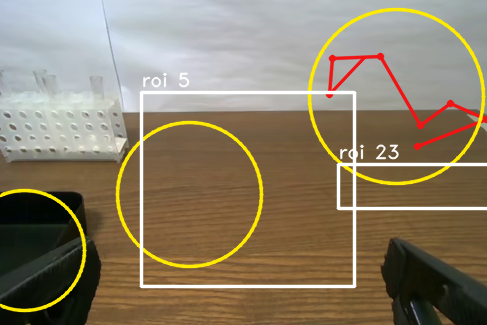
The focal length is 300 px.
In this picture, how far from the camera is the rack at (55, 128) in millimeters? 422 mm
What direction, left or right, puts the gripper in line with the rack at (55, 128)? Left
